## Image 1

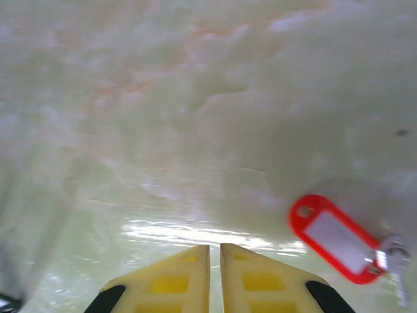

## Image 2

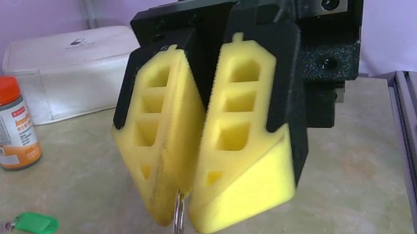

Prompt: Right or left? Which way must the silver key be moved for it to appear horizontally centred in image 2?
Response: right

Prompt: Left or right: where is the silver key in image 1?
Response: right

